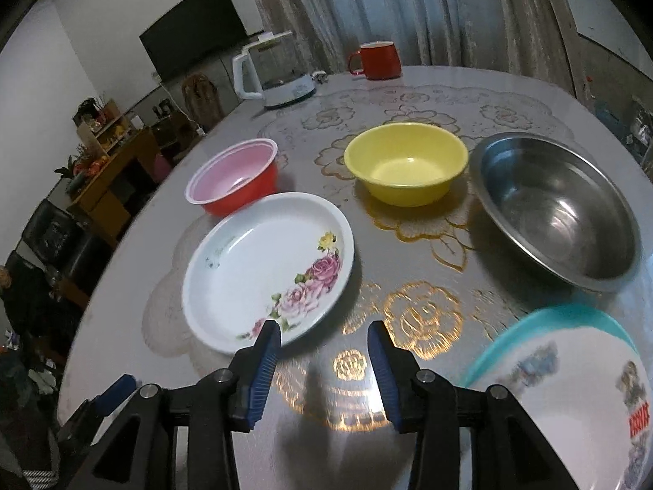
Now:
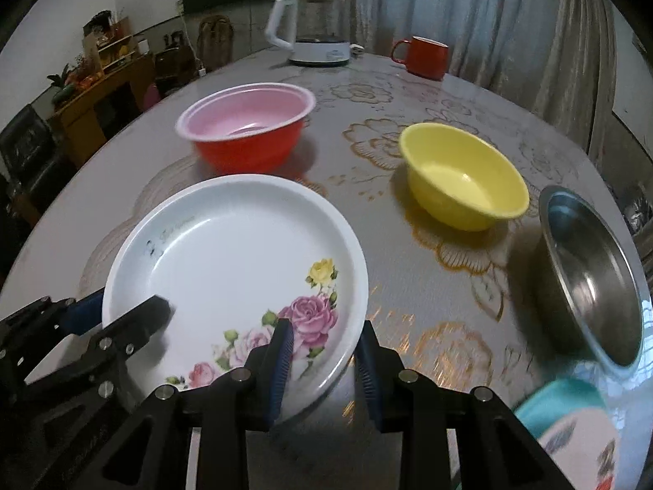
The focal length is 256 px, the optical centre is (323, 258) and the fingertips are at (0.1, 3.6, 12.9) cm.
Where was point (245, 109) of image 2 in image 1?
[232, 169]
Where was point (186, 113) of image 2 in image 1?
[190, 185]
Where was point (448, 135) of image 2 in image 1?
[389, 133]
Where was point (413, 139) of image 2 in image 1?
[355, 152]
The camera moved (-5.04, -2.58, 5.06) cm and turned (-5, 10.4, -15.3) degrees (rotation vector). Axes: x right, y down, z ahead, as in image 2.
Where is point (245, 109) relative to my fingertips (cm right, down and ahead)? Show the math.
In image 1: (232, 169)
Lens distortion: too large to triangulate
Estimated depth ≈ 21.9 cm
Right of the camera ≈ -7.9 cm
Down from the camera ≈ -15.0 cm
From the fingertips = (right, down, depth) − fingertips = (-7.9, -15.0, 21.9) − (0.1, 3.6, 12.9) = (-8.0, -18.6, 9.0) cm
If I closed now, would that point be between the fingertips? no
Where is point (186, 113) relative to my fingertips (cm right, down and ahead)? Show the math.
In image 1: (190, 185)
Lens distortion: too large to triangulate
Estimated depth ≈ 17.5 cm
Right of the camera ≈ -12.0 cm
Down from the camera ≈ -12.7 cm
From the fingertips = (right, down, depth) − fingertips = (-12.0, -12.7, 17.5) − (0.1, 3.6, 12.9) = (-12.1, -16.3, 4.6) cm
If I closed now, would that point be between the fingertips? no
